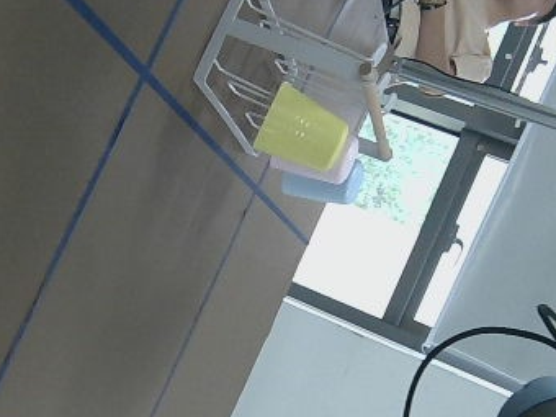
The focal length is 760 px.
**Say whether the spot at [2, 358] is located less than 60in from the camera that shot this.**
Yep.

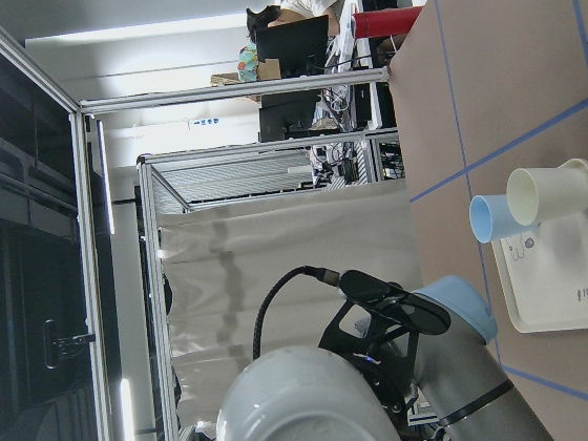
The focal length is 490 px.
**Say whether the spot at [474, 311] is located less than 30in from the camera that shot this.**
Yep.

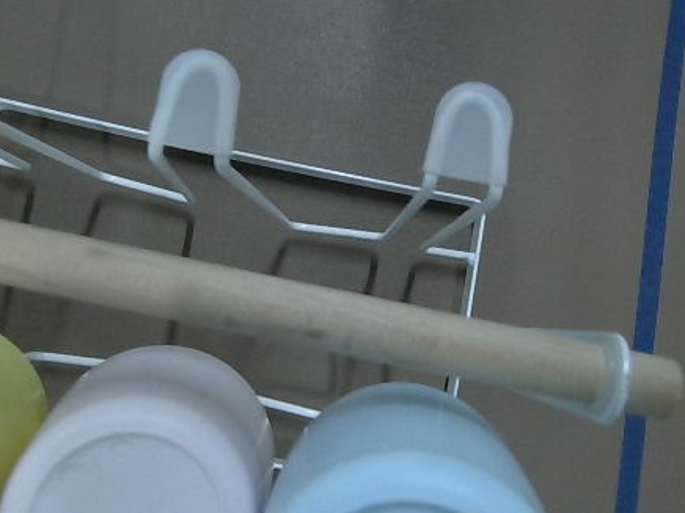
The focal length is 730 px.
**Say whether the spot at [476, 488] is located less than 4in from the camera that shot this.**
Nope.

